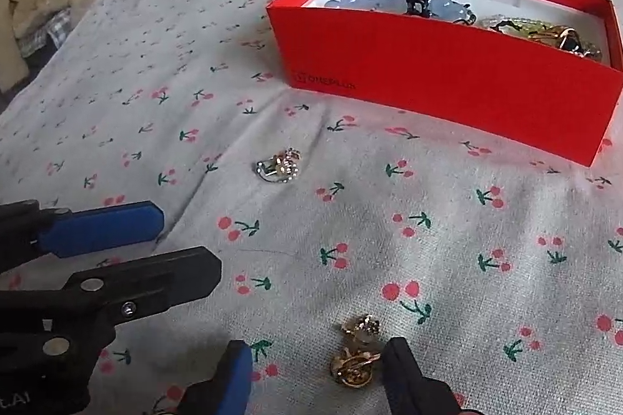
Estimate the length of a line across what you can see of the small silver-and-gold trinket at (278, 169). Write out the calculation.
True size ≈ 2.0 cm
Edges: (259, 177), (300, 160)
Size in the image = √((300 - 259)² + (177 - 160)²) = 44 px
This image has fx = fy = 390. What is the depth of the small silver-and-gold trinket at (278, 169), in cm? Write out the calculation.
Depth = focal length · true size / size in the image = 390 · 2.0 / 44 = 17.7 cm
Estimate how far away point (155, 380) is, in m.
0.122
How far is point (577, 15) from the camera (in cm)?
15.1
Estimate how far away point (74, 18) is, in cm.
57.3
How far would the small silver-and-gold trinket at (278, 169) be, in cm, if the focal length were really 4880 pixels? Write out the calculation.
Depth = focal length · true size / size in the image = 4880 · 2.0 / 44 = 221.8 cm
